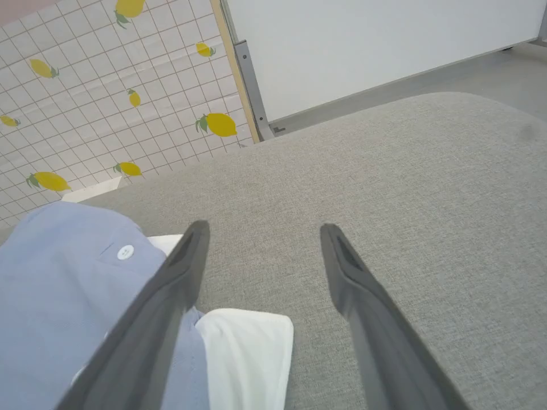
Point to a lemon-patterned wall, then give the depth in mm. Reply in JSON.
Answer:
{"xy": [33, 114], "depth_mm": 678}

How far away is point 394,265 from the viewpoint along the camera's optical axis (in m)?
0.205

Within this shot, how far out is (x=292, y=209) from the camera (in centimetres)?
26.6

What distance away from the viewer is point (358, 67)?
3.093ft

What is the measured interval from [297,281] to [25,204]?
1020 millimetres

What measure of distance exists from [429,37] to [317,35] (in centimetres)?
37.7

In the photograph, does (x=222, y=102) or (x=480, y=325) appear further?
(x=222, y=102)

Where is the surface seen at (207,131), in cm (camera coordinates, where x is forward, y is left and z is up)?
(80.3, 19.0, 21.3)

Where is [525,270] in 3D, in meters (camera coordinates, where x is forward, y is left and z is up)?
(0.187, -0.163, -0.043)

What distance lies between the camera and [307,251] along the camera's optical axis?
0.745 feet

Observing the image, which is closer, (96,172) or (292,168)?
(292,168)

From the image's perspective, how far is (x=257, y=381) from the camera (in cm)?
15.9

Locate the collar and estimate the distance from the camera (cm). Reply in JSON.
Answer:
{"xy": [243, 341], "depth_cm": 17.5}

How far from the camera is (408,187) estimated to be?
0.852 feet

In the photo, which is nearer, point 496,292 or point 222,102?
point 496,292

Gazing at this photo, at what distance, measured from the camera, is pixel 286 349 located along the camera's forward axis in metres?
0.170

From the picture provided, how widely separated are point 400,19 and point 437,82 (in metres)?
0.281

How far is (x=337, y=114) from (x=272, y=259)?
0.922 m

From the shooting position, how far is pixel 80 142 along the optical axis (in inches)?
29.51
